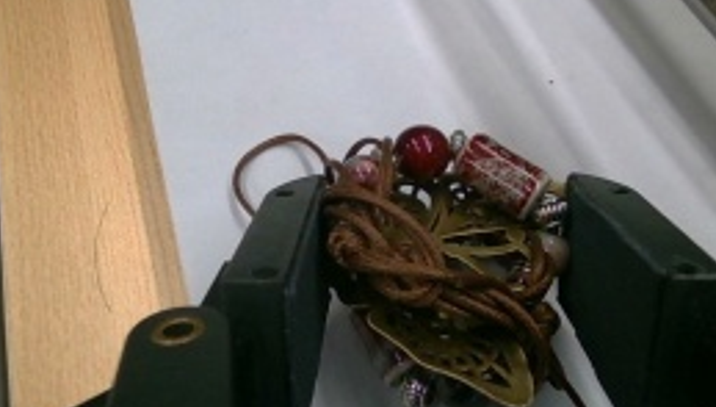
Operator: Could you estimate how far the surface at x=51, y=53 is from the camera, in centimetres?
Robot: 17.6 centimetres.
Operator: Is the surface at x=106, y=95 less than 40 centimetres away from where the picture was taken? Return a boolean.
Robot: True
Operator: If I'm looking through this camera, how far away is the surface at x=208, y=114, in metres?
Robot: 0.137 metres.
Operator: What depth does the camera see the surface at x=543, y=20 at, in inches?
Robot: 5.8 inches.
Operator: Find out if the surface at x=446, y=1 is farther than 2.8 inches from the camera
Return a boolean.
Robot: True
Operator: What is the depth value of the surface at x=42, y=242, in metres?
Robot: 0.146 metres.
